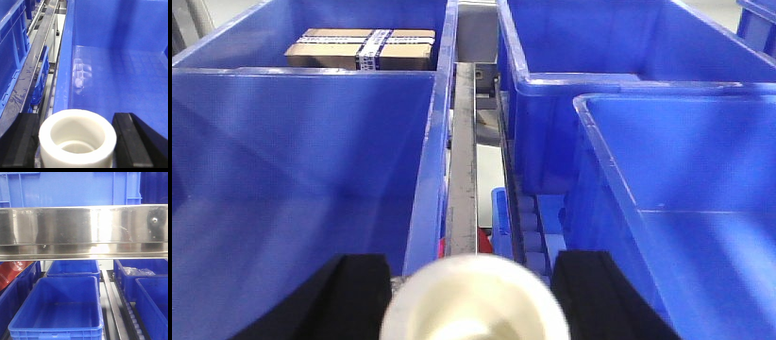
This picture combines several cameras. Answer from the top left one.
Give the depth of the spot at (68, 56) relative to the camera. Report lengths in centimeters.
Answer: 25.7
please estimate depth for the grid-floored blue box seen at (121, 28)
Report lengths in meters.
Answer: 0.520
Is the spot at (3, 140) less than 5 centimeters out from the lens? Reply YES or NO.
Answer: NO
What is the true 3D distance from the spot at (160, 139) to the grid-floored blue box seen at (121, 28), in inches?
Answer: 19.0
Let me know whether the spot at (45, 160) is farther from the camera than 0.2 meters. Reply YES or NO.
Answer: NO
